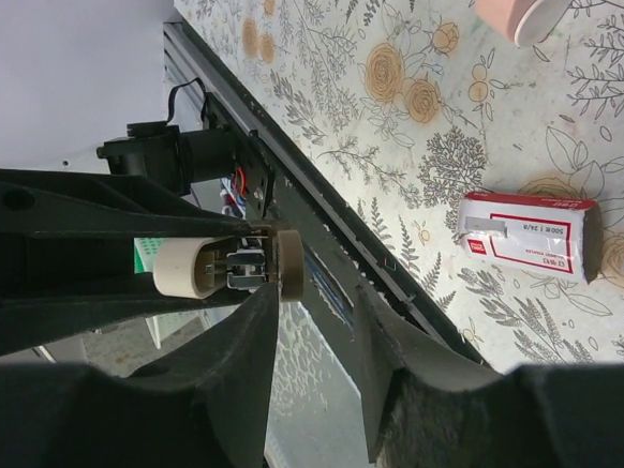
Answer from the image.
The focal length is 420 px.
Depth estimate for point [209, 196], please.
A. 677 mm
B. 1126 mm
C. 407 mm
A. 677 mm

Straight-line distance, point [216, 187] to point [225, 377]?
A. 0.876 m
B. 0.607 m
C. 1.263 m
B. 0.607 m

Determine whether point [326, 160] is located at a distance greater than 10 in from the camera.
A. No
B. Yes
B. Yes

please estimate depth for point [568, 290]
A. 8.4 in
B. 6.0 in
A. 8.4 in

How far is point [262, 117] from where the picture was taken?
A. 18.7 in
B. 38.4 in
A. 18.7 in

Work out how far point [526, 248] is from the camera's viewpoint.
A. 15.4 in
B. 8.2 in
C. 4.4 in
B. 8.2 in

